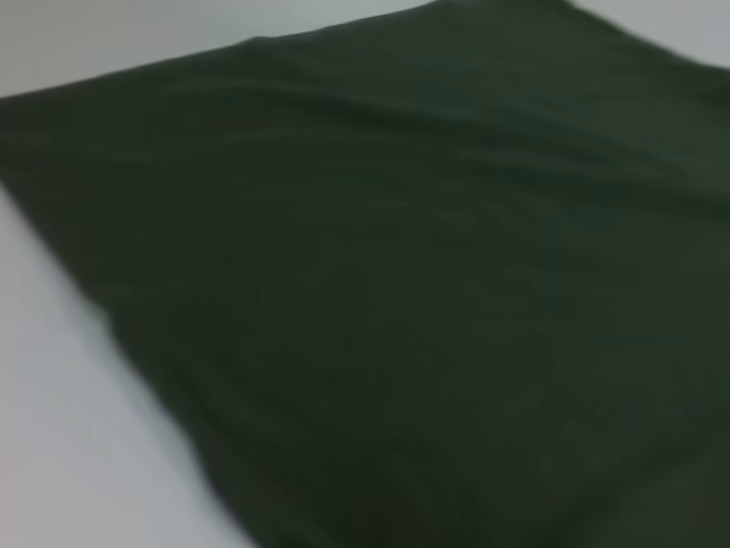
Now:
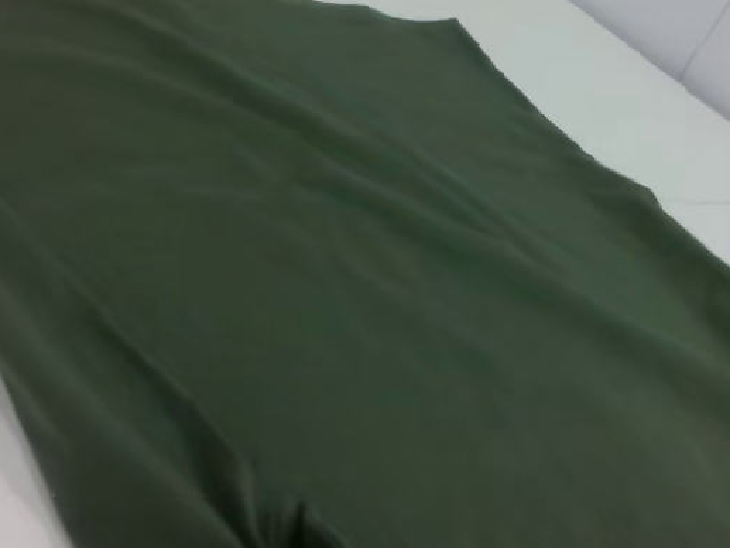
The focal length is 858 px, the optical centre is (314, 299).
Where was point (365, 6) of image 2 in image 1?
out of view
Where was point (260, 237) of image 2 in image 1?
[436, 227]
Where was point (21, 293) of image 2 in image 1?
[297, 319]
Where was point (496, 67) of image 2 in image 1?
[578, 6]
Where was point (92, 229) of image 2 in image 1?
[320, 261]
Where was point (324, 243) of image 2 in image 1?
[484, 214]
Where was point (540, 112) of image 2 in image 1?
[628, 33]
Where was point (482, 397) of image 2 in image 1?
[647, 293]
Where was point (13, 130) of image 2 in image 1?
[239, 209]
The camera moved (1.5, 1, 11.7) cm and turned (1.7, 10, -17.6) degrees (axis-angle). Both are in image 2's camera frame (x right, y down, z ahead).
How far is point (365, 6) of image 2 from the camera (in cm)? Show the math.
In image 1: out of view, so can't triangulate
Depth by eye ≈ 67.1 cm
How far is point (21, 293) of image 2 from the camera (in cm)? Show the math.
In image 1: (297, 319)
Lens distortion: small
Without the rotation = (297, 319) rotated by (-1.7, -10, 17.6) degrees = (138, 315)
Shift in x = 138 - 21 = 117 px
Pixels from centre = 138 - 314 = -176 px
Depth = (focal length × move right - pixels from centre × move ahead) / shift = (858 × 1.5 - (-176) × 11.7) / 117 = (1287 - (-2059.2)) / 117 = 3346.2 / 117 = 28.6 cm
